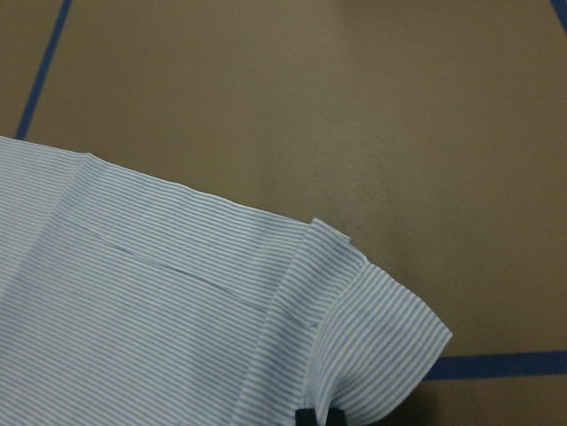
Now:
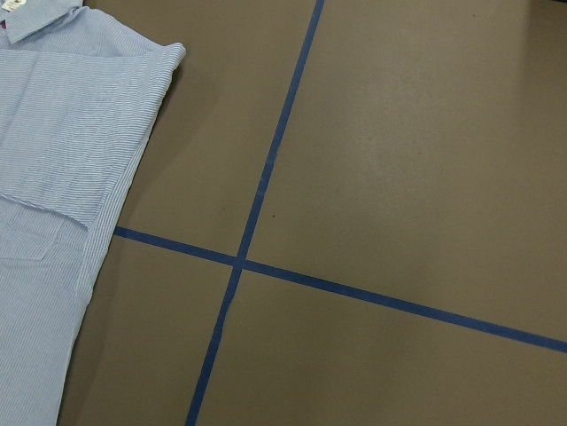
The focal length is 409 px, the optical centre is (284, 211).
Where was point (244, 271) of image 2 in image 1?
out of view
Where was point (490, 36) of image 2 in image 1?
out of view
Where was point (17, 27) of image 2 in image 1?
out of view
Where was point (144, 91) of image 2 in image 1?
out of view
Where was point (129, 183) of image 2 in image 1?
out of view
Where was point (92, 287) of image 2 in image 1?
out of view
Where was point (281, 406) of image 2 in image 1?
out of view
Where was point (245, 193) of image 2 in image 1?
out of view
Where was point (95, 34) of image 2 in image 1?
out of view
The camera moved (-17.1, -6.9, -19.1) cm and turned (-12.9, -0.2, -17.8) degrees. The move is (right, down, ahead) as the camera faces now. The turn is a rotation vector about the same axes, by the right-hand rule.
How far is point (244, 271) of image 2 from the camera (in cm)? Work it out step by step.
Same point in image 1: out of view, so can't triangulate
Depth by eye ≈ 42.2 cm
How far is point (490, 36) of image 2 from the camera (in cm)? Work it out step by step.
Same point in image 1: out of view, so can't triangulate
Depth by eye ≈ 48.8 cm
